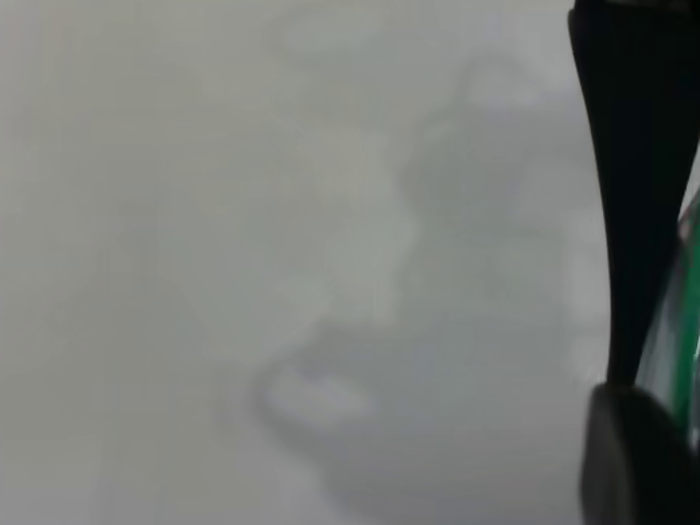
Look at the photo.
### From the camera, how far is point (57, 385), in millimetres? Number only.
329

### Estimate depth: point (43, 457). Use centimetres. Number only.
31.2

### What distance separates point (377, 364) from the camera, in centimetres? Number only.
33.1

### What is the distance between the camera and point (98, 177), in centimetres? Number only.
38.7

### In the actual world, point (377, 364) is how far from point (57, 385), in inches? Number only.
5.0

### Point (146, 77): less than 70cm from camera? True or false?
true

